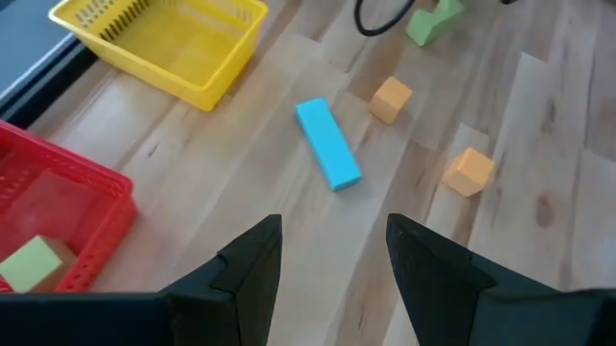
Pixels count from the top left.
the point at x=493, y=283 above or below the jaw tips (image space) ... below
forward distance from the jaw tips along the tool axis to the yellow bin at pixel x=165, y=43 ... 10.1 inches
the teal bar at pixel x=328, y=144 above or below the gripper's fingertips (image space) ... above
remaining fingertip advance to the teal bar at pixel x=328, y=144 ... 7.5 inches
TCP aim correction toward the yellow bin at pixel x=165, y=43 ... left: 6.5 inches, then up: 3.0 inches
